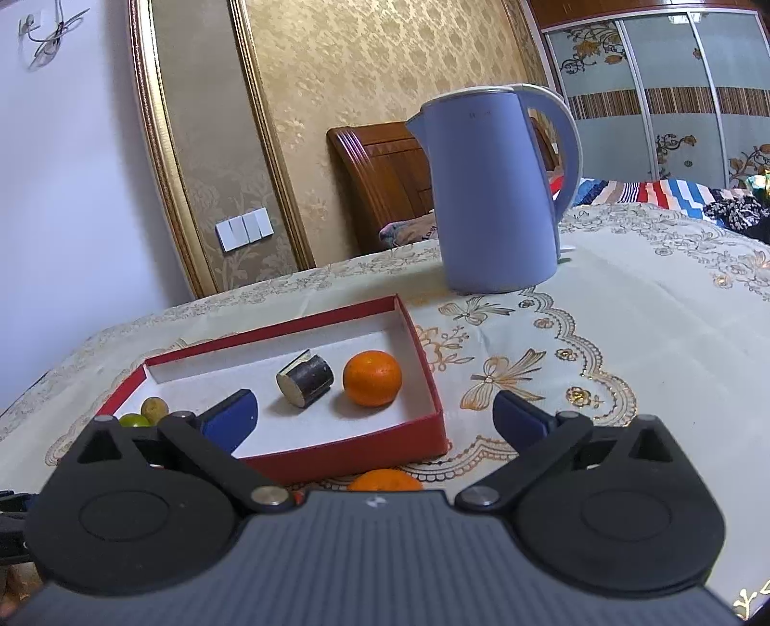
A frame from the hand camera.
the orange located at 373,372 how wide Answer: 0.042 metres
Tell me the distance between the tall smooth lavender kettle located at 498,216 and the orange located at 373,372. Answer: 0.231 metres
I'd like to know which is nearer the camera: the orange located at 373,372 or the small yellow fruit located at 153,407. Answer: The orange
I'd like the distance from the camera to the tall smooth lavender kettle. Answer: 0.368 metres
